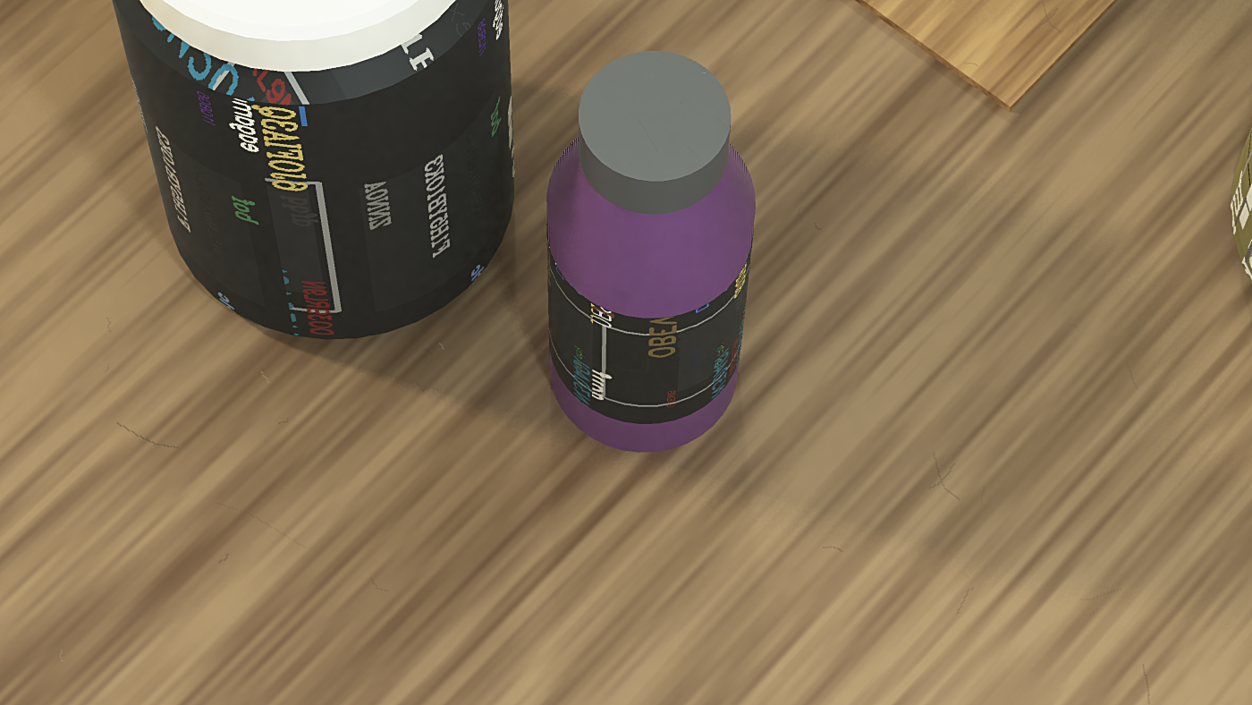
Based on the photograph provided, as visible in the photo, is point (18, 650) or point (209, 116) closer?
point (209, 116)

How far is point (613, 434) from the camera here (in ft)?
2.163

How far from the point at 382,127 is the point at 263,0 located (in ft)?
0.134

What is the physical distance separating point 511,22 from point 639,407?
4.79 inches

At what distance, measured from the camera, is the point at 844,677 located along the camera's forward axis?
64.1 centimetres

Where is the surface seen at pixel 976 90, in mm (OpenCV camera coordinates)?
(85, -63, 710)

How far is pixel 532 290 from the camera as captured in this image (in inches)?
26.92

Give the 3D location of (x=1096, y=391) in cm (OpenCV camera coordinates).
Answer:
(10.8, 0.9, 67.4)

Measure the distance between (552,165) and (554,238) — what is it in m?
0.098

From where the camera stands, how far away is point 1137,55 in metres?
0.716

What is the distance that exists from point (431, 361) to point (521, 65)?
0.083 metres

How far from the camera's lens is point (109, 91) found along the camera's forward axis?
70.7cm

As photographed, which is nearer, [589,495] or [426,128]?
[426,128]

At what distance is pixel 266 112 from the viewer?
1.916 feet

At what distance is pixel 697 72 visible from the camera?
58.2 cm

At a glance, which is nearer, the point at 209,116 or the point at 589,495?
the point at 209,116

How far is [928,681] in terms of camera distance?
0.641m

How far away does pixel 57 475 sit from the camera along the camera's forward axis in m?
0.661

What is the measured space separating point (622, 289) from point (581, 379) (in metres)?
0.051

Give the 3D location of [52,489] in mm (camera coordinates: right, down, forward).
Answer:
(-128, 31, 659)

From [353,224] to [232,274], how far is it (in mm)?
43
